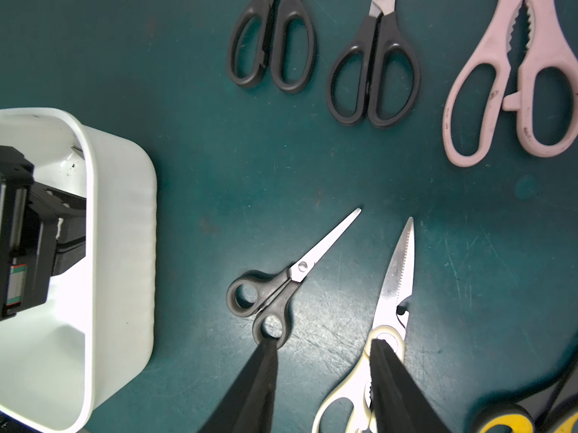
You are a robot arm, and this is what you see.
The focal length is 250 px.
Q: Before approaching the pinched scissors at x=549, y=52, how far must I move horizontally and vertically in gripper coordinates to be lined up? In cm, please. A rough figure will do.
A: Right by 14 centimeters; up by 11 centimeters.
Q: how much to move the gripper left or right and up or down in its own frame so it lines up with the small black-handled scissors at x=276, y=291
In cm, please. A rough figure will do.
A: Left by 3 centimeters; down by 6 centimeters.
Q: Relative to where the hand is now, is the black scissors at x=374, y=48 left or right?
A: Right.
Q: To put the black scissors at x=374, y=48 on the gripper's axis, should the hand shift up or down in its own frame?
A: Up.
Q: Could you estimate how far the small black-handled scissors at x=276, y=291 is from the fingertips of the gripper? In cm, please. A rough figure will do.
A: 12 centimeters.
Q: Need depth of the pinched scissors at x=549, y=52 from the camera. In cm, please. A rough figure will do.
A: 15 centimeters.
